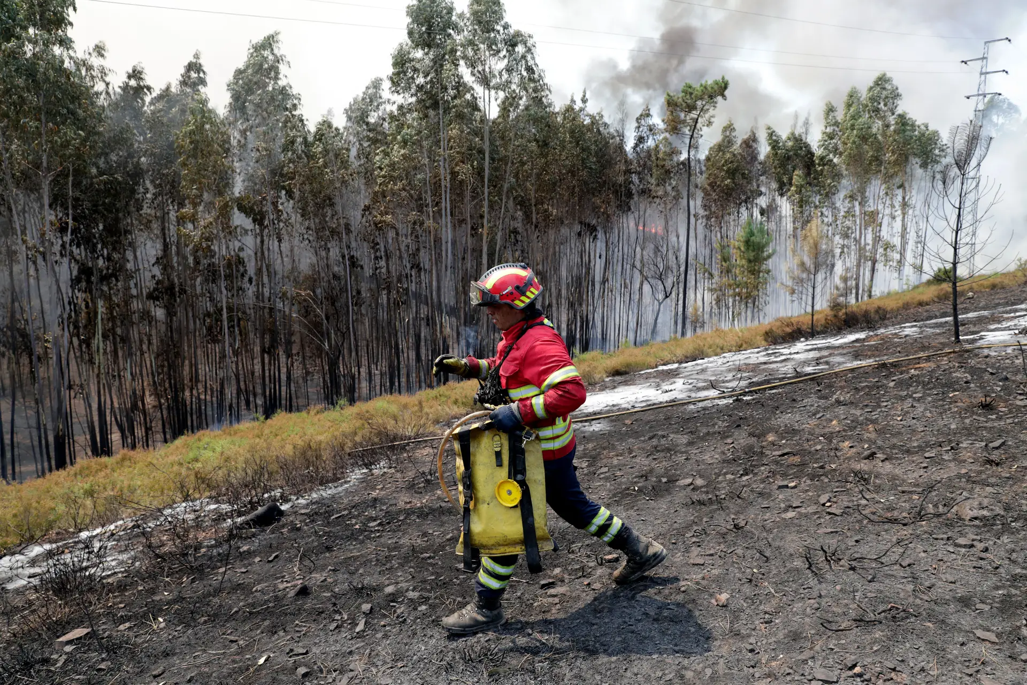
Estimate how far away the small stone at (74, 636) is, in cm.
358.6
